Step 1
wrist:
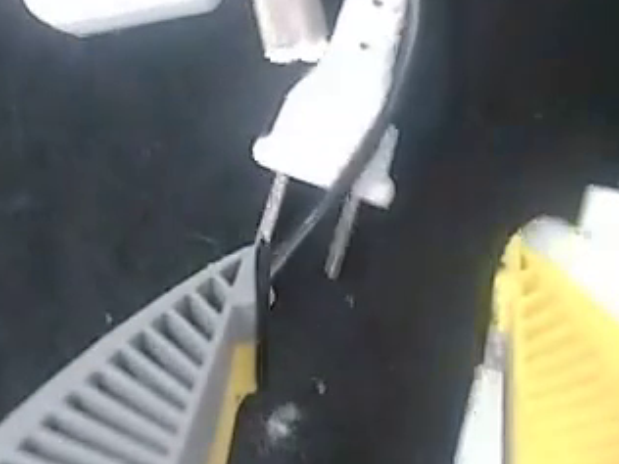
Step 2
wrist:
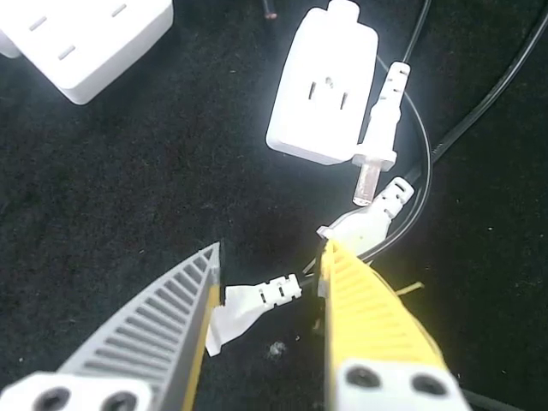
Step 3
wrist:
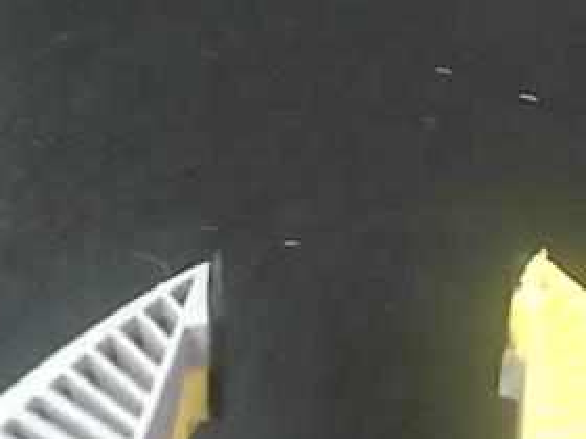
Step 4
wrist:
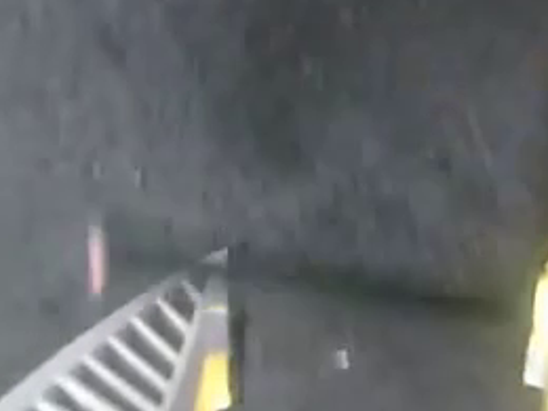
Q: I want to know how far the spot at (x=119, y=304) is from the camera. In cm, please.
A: Roughly 14.7 cm
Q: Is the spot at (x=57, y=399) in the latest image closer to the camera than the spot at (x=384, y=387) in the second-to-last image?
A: Yep
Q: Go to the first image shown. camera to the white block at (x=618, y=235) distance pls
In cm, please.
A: Roughly 14.2 cm
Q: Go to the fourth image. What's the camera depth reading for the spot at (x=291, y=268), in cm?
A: Roughly 14.3 cm
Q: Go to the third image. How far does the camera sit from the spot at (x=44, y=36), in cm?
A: Roughly 25.1 cm
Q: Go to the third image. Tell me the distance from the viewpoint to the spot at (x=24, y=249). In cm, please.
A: Roughly 21.7 cm
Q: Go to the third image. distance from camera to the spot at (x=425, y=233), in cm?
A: Roughly 22.8 cm
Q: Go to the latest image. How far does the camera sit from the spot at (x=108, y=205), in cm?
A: Roughly 13.8 cm
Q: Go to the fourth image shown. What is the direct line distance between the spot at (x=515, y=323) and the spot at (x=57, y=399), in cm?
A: Roughly 7.4 cm
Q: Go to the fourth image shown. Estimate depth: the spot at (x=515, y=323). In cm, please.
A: Roughly 14.6 cm
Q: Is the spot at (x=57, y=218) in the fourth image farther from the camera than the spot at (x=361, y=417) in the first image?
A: Nope
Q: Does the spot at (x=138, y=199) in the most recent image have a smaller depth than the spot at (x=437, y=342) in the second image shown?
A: Yep
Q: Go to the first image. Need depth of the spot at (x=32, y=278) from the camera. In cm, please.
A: Roughly 16.3 cm
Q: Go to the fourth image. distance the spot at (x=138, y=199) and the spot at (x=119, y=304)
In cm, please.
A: Roughly 1.8 cm
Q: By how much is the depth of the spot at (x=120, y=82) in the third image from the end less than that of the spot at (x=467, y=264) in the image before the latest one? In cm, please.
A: 7.7 cm
